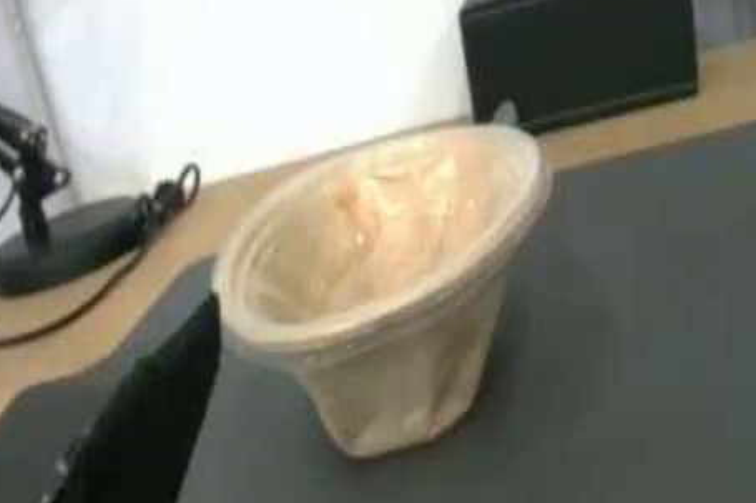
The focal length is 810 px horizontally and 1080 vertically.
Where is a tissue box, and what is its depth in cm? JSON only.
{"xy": [597, 43], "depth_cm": 68.1}
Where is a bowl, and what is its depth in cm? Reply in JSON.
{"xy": [402, 301], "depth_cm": 28.4}
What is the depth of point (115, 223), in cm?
71.9
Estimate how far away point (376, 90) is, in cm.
85.9
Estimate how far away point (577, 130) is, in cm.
69.3
